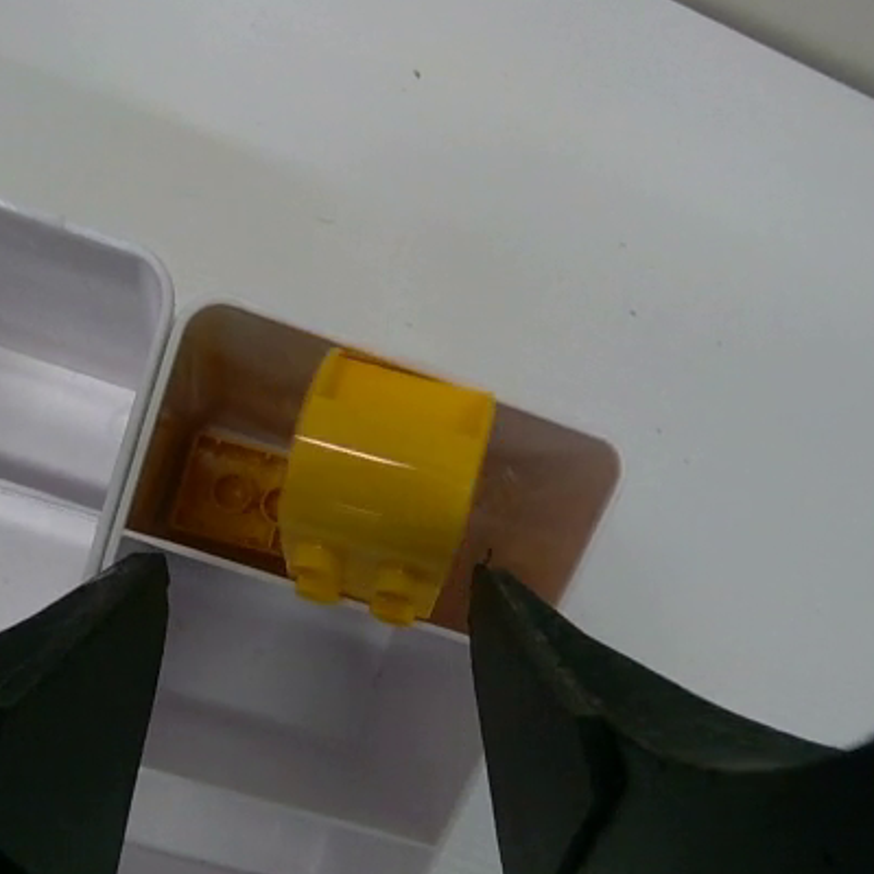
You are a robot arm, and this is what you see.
<question>If the orange-brown lego at (221,490) were pushed to the right in the image, would it end up nearer the photo's centre?
[A] yes
[B] no</question>
<answer>[A]</answer>
<question>Suppose the picture is spun 180°: on which side of the orange-brown lego at (221,490) does the yellow lego at (392,481) land, left or right?
[A] left
[B] right</question>
<answer>[A]</answer>
<question>Subtracting the camera distance of the yellow lego at (392,481) from that of the orange-brown lego at (221,490), is the result negative or positive?
[A] positive
[B] negative</question>
<answer>[A]</answer>
